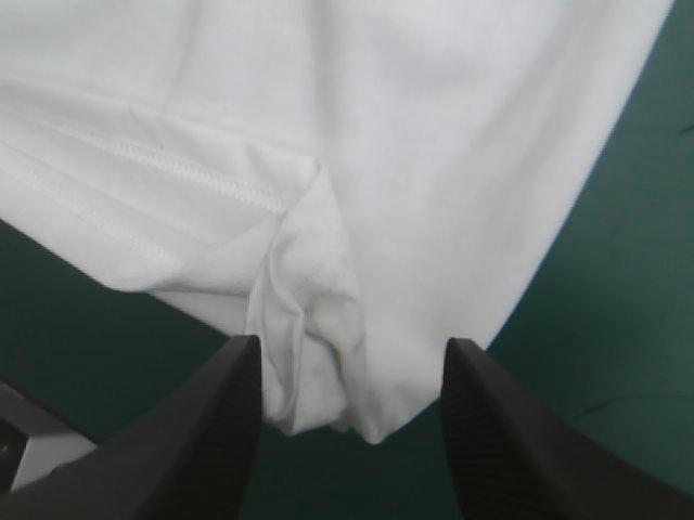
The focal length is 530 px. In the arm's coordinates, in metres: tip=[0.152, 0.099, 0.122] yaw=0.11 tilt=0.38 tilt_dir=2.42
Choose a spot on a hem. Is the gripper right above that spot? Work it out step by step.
Hem: pixel (315, 347)
Going straight down, the gripper lands at: (385, 330)
Offset right in the picture ≈ -0.020 m
Offset up in the picture ≈ -0.004 m
Picture right, in the arm's axes = (cos(yaw), sin(yaw)) = (cos(0.11), sin(0.11)) = (0.994, 0.110)
Picture up, in the arm's axes = (-sin(yaw), cos(yaw)) = (-0.110, 0.994)
Move = offset right × picture right + offset up × picture up = -0.020 × (0.994, 0.110) + (-0.004) × (-0.110, 0.994) = (-0.019, -0.006) m
Goal = tip + move = (0.152, 0.099) + (-0.019, -0.006) = (0.133, 0.093) m
Length of the move = √((-0.019)² + (-0.006)²) = 0.01992 m
Lined up (within 0.02 m)? 0.01992 < 0.02, so yes
